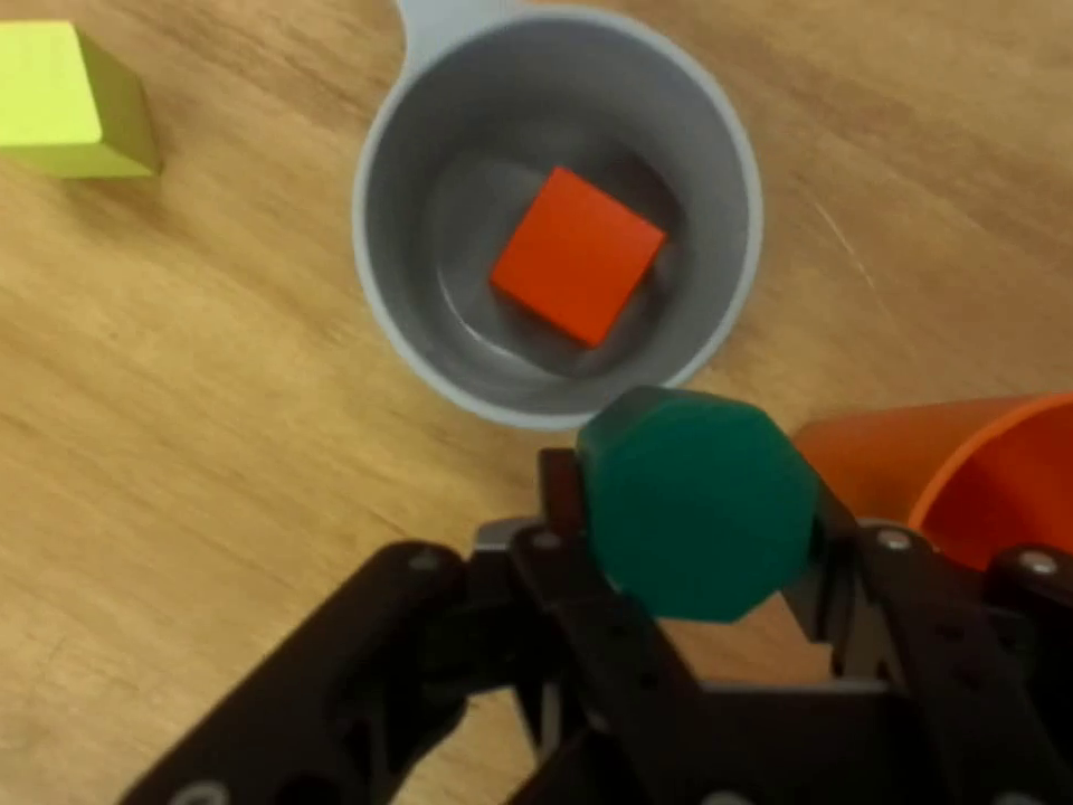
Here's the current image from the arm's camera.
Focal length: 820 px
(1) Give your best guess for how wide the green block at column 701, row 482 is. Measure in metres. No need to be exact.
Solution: 0.04 metres
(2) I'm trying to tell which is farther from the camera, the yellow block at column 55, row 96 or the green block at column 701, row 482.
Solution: the yellow block
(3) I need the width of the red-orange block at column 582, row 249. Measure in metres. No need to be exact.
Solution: 0.03 metres
